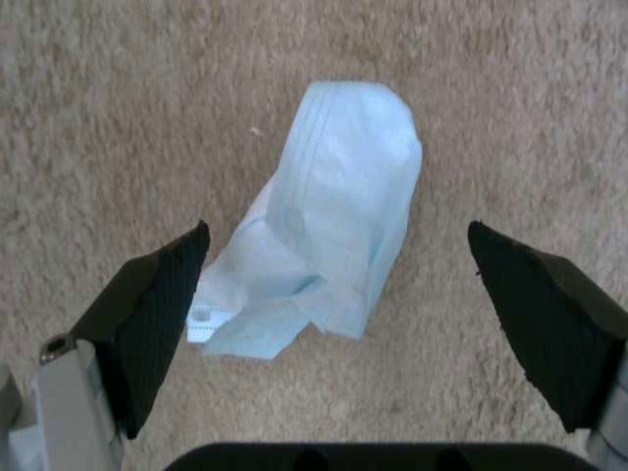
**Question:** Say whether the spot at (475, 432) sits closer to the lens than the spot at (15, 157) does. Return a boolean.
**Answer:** False

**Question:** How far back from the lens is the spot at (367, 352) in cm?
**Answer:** Approx. 15.3 cm.

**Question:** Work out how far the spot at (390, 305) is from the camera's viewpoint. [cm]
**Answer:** Approx. 15.1 cm.

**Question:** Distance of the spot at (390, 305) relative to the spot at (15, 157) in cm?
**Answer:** Approx. 17.4 cm.

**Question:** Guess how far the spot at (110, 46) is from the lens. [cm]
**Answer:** Approx. 13.4 cm.

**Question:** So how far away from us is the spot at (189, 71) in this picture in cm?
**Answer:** Approx. 13.7 cm.

